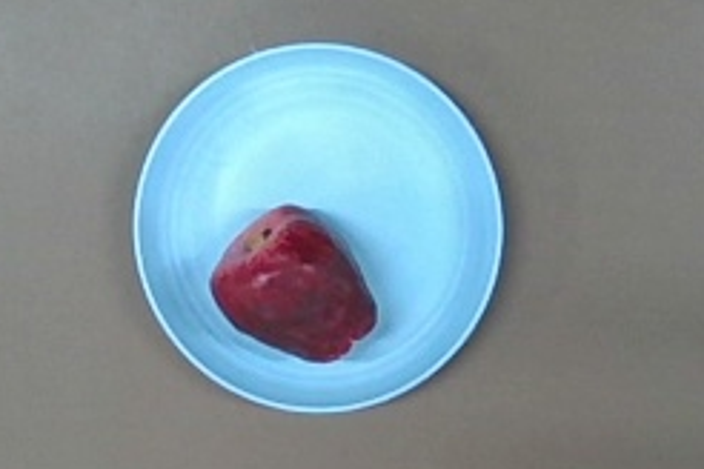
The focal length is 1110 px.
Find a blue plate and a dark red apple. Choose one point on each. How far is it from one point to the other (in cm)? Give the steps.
Blue plate: at (336, 130), depth: about 60.6 cm
Dark red apple: at (290, 287), depth: about 55.8 cm
Offset across the image: about 9.0 cm
Depth offset = 60.6 - 55.8 = 4.8 cm
Distance = sqrt(offset across the image^2 + depth offset^2) = sqrt(9.0^2 + 4.8^2) = 10.2 cm
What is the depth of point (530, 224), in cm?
61.3
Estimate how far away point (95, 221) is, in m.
0.628
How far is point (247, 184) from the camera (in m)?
0.615
